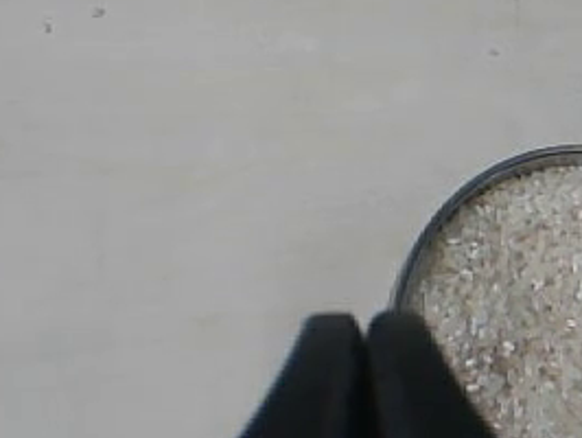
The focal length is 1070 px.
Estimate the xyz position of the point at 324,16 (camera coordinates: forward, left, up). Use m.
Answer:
(0.413, -0.013, 0.079)

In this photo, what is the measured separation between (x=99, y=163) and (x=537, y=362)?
0.164m

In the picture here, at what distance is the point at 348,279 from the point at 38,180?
11.3cm

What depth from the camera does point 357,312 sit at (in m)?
0.381

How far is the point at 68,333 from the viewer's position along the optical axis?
0.366 metres

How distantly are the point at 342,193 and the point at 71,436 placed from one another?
0.402 ft

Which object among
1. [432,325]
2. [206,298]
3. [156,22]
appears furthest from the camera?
[156,22]

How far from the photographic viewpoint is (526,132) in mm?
410

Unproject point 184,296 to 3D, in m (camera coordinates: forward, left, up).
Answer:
(0.374, 0.036, -0.026)

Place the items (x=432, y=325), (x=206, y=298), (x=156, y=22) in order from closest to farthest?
1. (x=432, y=325)
2. (x=206, y=298)
3. (x=156, y=22)

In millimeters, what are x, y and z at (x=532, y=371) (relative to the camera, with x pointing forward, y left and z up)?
(336, -75, -47)

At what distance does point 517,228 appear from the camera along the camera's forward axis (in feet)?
1.125

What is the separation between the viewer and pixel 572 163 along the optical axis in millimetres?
345

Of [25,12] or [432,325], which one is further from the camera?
[25,12]

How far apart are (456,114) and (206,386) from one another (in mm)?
138

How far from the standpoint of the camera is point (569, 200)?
0.346 m

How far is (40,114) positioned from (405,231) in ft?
0.449

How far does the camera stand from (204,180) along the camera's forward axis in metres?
0.387

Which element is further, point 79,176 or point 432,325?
point 79,176

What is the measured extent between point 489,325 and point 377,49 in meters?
0.128

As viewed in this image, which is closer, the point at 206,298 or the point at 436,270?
the point at 436,270

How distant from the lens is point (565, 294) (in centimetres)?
34.4

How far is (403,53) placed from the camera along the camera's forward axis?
0.413 metres
